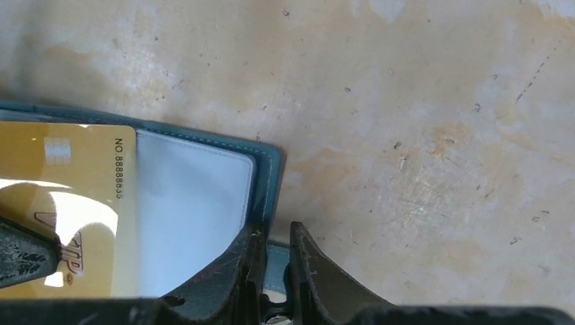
The camera's distance to the point at (374, 242) comes out to six inches.
Along the camera's viewing axis, the point at (308, 222) is six inches out.
Between the point at (152, 53) and the point at (309, 130), the distance is three inches.
The actual distance between the point at (293, 58) and the point at (432, 243) is close to four inches.
The range from the camera to the point at (514, 111) is five inches.
